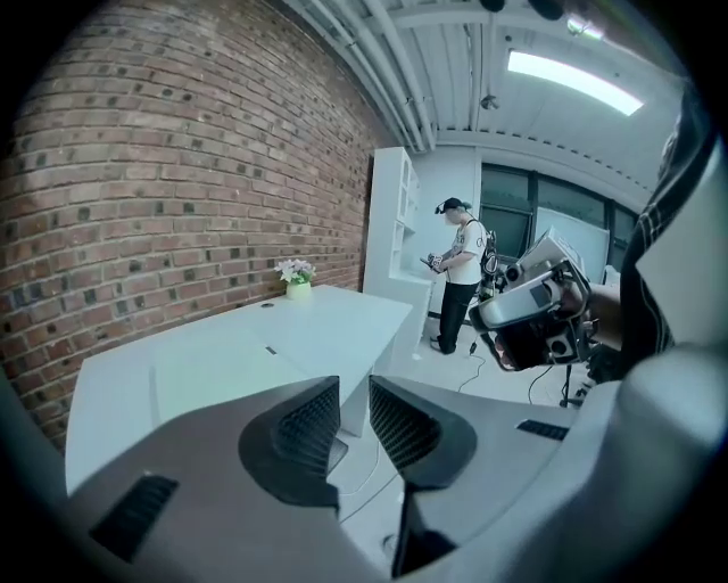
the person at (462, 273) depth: 137.1 cm
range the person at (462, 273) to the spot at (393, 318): 104.0 cm
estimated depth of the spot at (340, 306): 78.8 cm
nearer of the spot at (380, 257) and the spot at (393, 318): the spot at (393, 318)
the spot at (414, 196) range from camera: 185.1 cm
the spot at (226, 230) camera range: 56.4 cm
